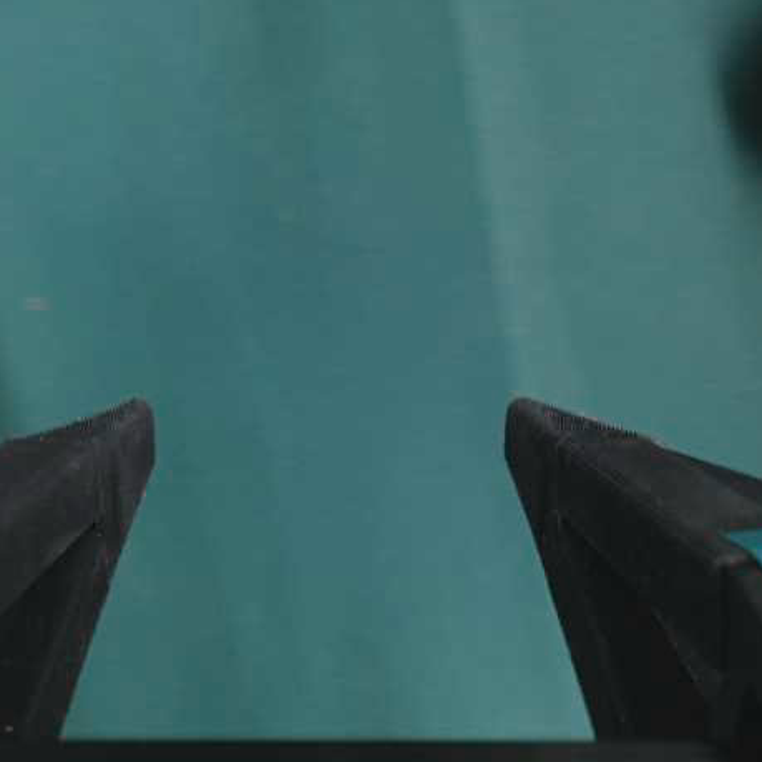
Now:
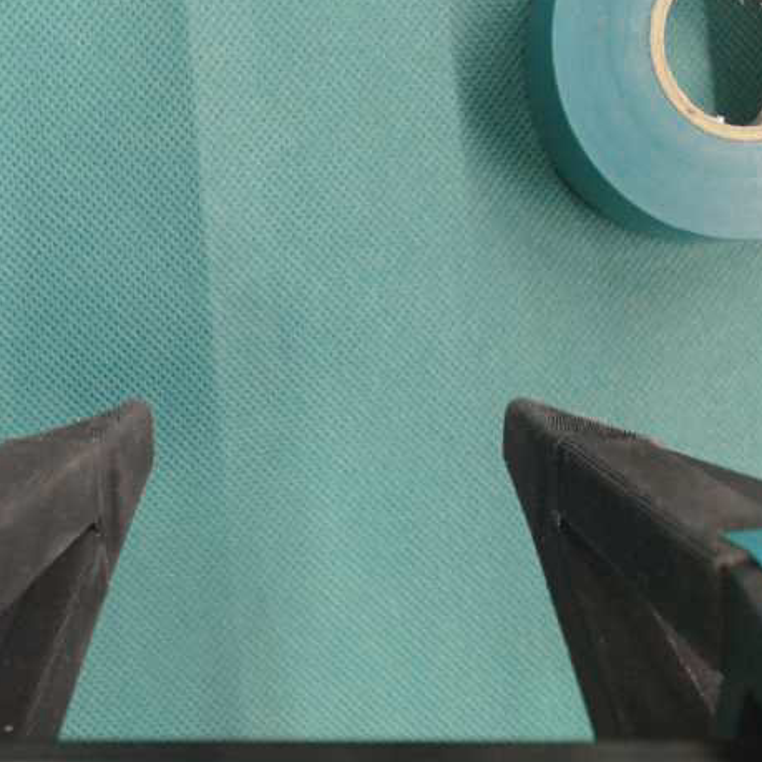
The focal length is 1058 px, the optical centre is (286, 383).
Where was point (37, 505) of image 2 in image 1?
on the gripper
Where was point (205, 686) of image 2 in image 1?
[534, 671]
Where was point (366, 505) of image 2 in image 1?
hidden
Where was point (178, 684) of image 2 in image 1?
[510, 671]
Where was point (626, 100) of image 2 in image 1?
out of view
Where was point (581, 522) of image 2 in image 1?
on the gripper
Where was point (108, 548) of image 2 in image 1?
on the gripper
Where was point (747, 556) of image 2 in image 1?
on the gripper
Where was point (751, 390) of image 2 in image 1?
out of view
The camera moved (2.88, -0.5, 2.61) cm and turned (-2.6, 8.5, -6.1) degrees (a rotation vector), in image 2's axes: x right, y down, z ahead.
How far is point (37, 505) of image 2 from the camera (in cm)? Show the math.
In image 1: it moves with the camera, so can't triangulate
Depth ≈ 12.3 cm
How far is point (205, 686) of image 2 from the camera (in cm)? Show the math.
In image 1: (534, 671)
Lens distortion: small
Corrected for the turn = (534, 671) rotated by (2.6, -8.5, 6.1) degrees = (343, 630)
Disparity in x = 343 − 205 = 138 px
Pixels from centre = 343 − 286 = 57 px
Depth = (focal length × move right − pixels from centre × move ahead) / disparity = (1058 × 2.88 − 57 × 2.61) / 138 = (3047.04 − 148.77) / 138 = 2898.27 / 138 = 21.0 cm
